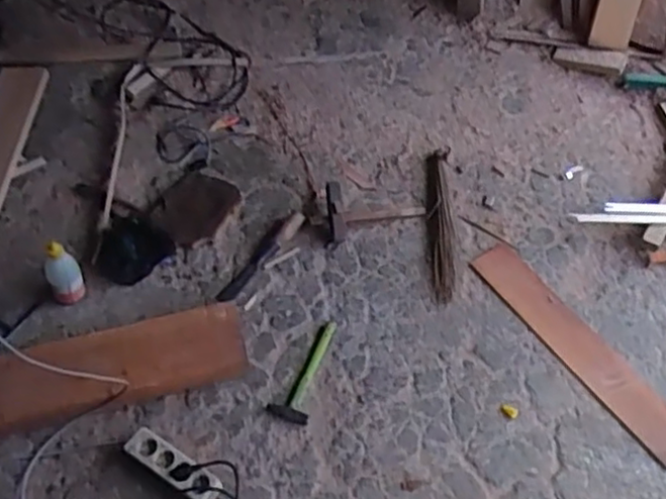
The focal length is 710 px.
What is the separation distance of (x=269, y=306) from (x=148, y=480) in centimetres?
44.6

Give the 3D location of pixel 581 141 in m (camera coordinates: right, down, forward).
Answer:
(0.692, -0.300, 1.932)

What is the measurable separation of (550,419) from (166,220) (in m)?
0.98

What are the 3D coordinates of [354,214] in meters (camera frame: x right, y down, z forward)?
(0.054, -0.085, 1.757)

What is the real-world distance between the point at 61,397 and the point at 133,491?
0.759 feet

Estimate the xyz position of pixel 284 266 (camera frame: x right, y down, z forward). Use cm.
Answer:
(-11.1, 3.9, 168.1)

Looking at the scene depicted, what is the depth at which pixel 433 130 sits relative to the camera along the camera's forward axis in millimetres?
1908

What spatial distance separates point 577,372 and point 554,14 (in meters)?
1.18

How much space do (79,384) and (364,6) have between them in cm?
140.7

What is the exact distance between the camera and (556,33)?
2133 millimetres

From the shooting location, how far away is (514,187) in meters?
1.83

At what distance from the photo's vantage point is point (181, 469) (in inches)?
53.57

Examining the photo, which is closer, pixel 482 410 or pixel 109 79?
pixel 482 410

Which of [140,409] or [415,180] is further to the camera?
[415,180]

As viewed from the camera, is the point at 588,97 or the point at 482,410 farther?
the point at 588,97

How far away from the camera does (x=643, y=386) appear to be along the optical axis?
1.47 m

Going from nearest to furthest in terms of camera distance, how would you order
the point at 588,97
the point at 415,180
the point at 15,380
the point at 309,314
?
the point at 15,380 → the point at 309,314 → the point at 415,180 → the point at 588,97

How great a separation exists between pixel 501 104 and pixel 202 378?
1141 millimetres

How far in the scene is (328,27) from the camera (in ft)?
7.11

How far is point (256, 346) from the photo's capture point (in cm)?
156.1

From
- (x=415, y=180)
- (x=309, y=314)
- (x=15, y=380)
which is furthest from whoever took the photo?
(x=415, y=180)

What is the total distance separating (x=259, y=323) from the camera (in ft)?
5.22

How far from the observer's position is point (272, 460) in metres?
1.41
